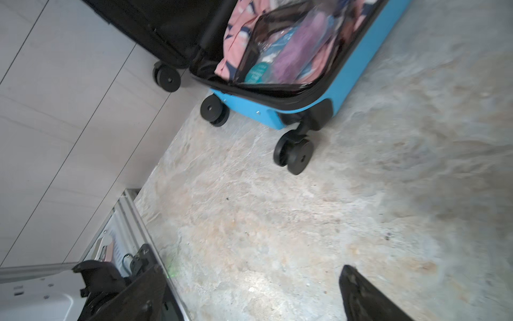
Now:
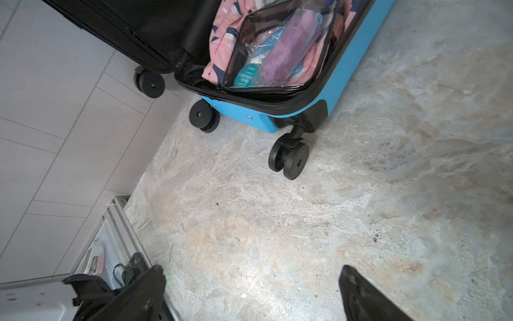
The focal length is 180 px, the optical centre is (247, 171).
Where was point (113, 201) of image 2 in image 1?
[124, 193]
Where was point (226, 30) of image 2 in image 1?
[240, 29]
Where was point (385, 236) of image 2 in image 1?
[397, 235]
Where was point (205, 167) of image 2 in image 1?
[216, 163]
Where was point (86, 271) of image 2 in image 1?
[97, 258]
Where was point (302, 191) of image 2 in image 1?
[313, 188]
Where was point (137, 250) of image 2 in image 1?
[146, 242]
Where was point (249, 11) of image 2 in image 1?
[264, 11]
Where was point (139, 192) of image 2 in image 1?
[150, 185]
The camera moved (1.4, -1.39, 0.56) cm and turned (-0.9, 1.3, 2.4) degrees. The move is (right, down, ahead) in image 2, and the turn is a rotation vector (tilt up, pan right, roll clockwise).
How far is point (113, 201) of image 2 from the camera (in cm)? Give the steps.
Match in image 1: (124, 193)
Lens distortion: small
Without the rotation = (124, 193) rotated by (0.9, -1.3, -2.4) degrees = (119, 196)
Parallax in x = 119 − 113 = 6 px, too small to triangulate
Depth by eye ≈ 57.6 cm
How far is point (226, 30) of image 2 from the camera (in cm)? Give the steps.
Match in image 1: (240, 29)
Lens distortion: small, but non-square pixels can throw off triangulation
Depth by eye ≈ 35.1 cm
